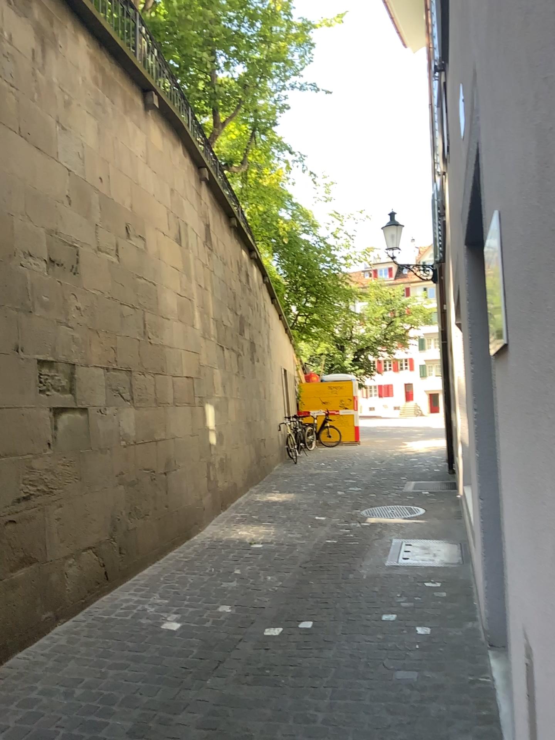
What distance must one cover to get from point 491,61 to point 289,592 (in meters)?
3.71

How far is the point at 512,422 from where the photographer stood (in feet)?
3.77

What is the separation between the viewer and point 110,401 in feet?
15.5

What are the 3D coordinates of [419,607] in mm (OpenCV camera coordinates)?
(872, 1485, 3834)

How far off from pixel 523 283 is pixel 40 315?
3541 millimetres

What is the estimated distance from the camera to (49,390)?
3.96 m

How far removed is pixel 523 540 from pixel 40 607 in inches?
132

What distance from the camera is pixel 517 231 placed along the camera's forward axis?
1003mm

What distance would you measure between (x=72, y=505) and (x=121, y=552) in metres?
0.79

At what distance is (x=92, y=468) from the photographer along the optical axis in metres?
4.41

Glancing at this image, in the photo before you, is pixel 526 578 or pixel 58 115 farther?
pixel 58 115

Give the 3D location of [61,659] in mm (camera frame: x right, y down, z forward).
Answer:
(-1174, 1569, 3326)

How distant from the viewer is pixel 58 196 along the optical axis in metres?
4.31

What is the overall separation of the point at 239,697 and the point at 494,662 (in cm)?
122

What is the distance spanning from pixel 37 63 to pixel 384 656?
4361mm

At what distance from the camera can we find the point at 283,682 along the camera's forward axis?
2.96m

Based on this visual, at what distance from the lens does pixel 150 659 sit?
331cm

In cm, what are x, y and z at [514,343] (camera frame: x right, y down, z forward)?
(41, -4, 106)

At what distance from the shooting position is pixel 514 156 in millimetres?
1029
